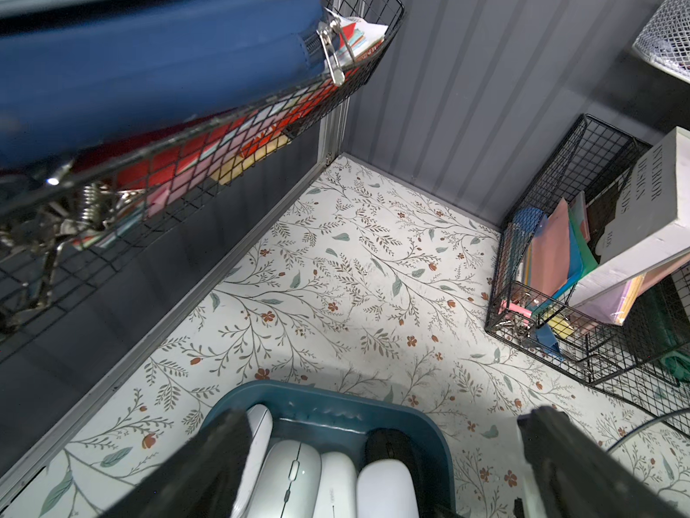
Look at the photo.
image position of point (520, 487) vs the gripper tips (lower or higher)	lower
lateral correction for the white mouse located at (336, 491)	left
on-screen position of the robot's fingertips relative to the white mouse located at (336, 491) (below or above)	above
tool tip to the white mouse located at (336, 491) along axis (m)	0.10
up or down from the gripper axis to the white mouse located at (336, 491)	down
